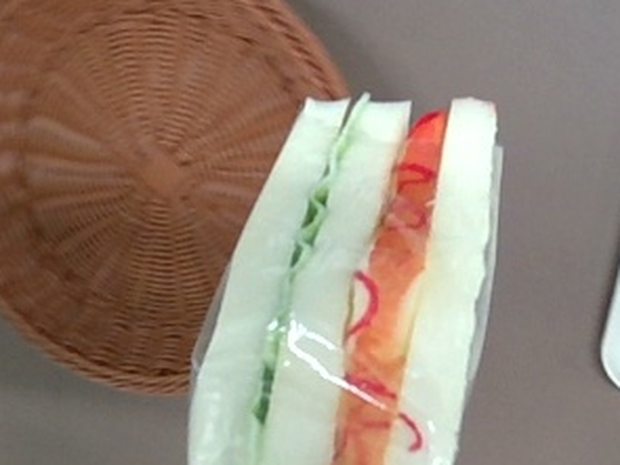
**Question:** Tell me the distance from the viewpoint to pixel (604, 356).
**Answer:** I'd say 21.9 inches.

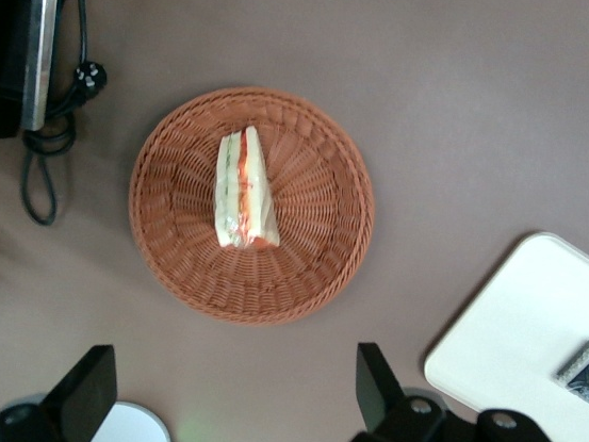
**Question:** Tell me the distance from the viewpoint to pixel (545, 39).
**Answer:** I'd say 18.9 inches.

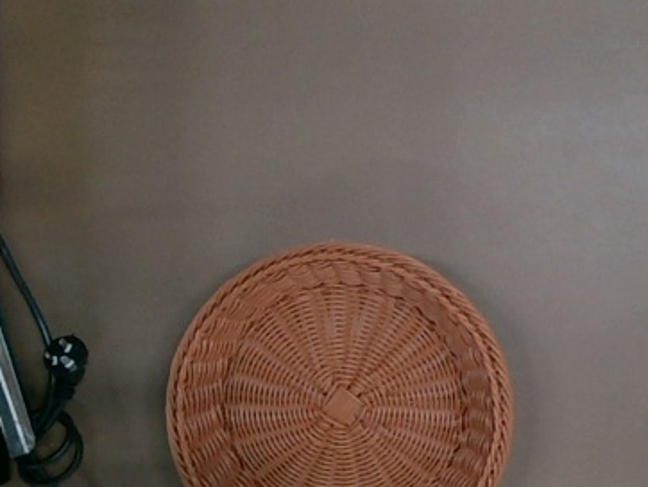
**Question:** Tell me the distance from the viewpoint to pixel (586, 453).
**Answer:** I'd say 23.8 inches.

